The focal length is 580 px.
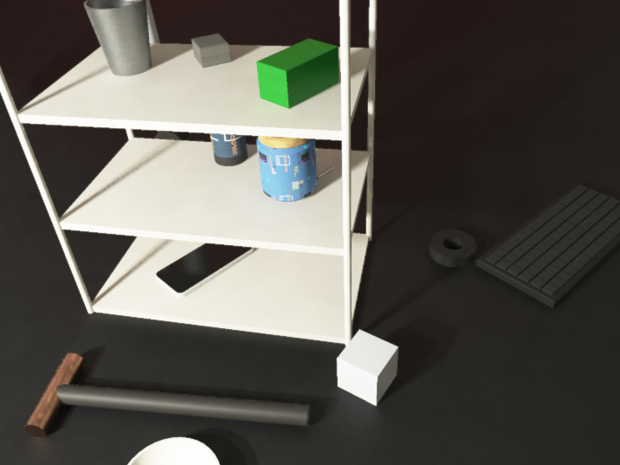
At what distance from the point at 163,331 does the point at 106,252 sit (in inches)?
8.94

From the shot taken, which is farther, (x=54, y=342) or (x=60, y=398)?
(x=54, y=342)

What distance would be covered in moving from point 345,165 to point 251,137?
69.2 cm

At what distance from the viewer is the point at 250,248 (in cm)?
94.9

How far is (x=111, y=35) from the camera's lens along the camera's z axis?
2.317 ft

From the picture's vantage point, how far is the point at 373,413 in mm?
718

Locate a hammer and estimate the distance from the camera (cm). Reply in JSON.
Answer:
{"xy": [151, 402], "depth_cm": 71.7}

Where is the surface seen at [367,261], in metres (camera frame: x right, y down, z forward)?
(0.092, 0.046, 0.939)

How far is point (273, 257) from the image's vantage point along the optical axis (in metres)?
0.94

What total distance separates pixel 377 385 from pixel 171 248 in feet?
1.44

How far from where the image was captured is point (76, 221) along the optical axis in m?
0.77

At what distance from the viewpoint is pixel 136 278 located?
0.92 m

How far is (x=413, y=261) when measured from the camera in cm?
93.4

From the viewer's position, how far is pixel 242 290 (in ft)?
2.90

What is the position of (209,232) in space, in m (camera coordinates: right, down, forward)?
(-0.128, 0.000, 0.740)

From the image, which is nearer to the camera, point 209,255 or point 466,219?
point 209,255

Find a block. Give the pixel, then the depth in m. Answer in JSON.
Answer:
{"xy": [367, 366], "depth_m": 0.705}

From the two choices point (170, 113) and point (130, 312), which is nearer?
point (170, 113)

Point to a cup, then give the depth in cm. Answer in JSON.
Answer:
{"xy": [122, 30], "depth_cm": 70.4}

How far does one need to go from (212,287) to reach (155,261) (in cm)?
12.3
